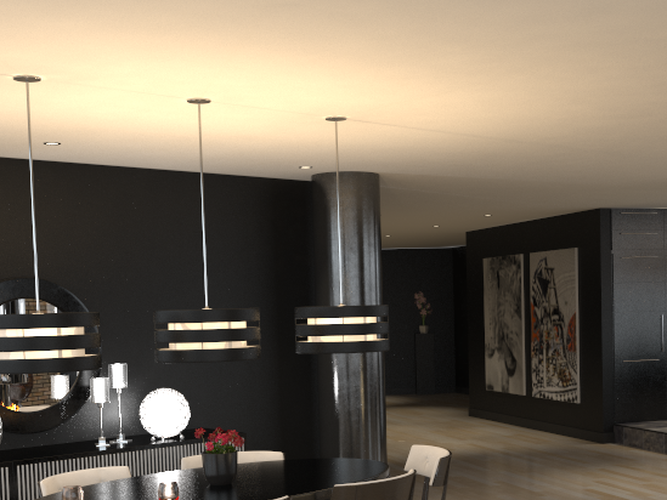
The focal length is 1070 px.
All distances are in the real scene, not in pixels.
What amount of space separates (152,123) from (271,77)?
1.39 metres

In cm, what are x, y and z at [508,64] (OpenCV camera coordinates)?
(79, -83, 490)

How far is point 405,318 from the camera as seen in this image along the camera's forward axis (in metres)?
20.1

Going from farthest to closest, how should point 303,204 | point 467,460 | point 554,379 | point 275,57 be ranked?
1. point 554,379
2. point 467,460
3. point 303,204
4. point 275,57

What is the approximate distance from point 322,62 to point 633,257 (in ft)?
27.5

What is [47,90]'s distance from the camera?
5.32 meters

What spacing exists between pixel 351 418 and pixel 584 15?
4975mm

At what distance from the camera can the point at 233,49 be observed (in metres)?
4.55

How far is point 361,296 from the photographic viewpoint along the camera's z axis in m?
8.54

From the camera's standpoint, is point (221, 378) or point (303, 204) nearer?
point (221, 378)

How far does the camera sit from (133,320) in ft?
26.2

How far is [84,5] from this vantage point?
3.90 m

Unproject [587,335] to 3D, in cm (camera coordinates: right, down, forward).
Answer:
(301, 101, 1252)

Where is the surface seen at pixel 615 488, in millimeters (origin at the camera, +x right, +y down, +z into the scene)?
(2491, 2100, 9189)

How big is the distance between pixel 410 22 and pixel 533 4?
49cm

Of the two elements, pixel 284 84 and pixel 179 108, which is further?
pixel 179 108

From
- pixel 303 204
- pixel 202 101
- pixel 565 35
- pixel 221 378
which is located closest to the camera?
pixel 565 35

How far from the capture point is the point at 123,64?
15.8 feet

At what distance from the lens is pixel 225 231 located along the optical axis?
28.1 feet

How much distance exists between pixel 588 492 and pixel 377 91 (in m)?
5.03

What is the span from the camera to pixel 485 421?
1487cm

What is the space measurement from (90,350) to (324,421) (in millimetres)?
1973

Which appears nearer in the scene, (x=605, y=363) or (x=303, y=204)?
(x=303, y=204)
